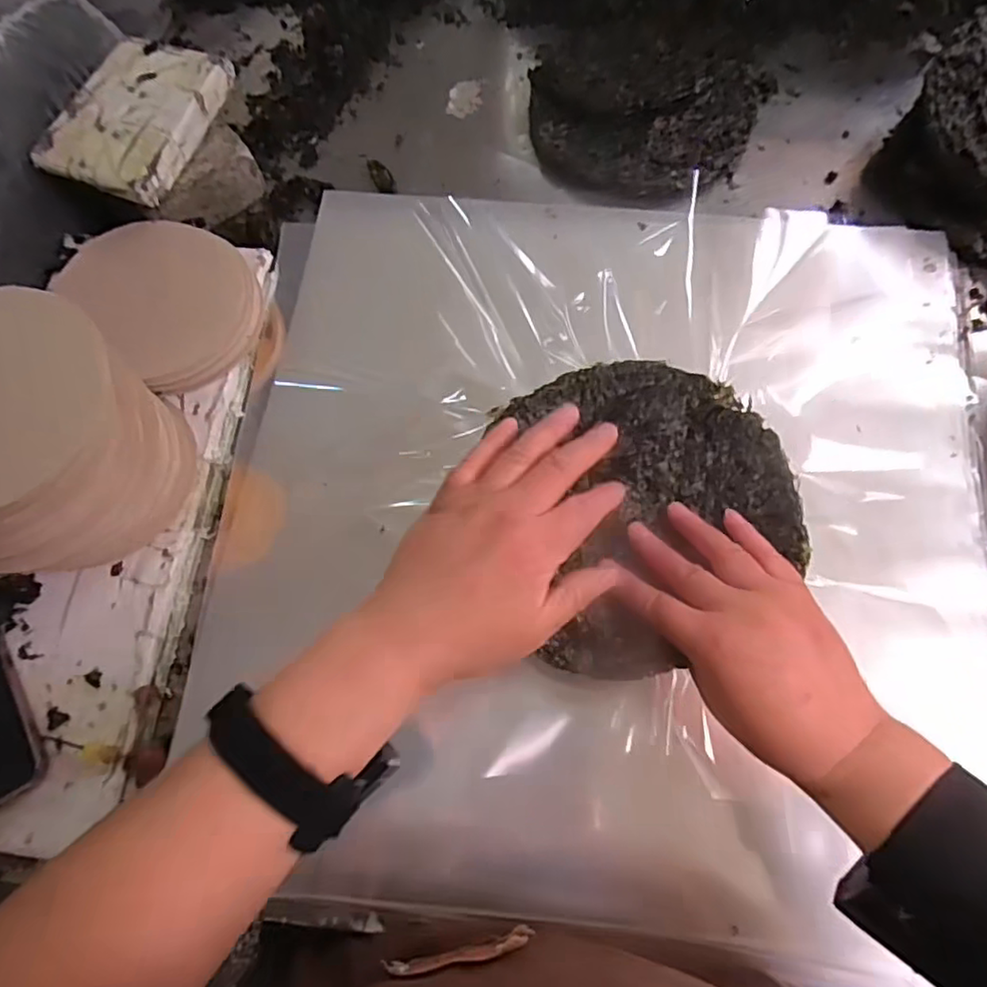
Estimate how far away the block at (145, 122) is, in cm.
50.3
